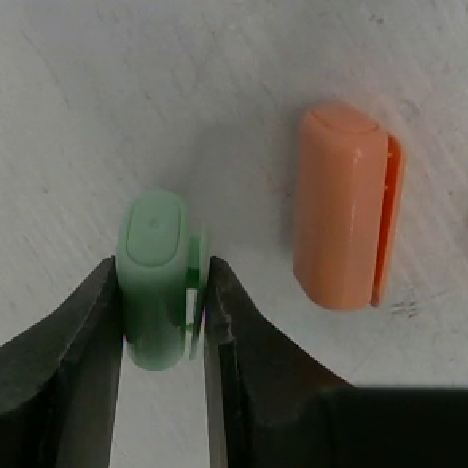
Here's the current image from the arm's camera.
- How long do you think the orange highlighter at 352,159 is?
- 4.2 cm
- gripper aperture needed for the orange highlighter at 352,159?
- 2.1 cm
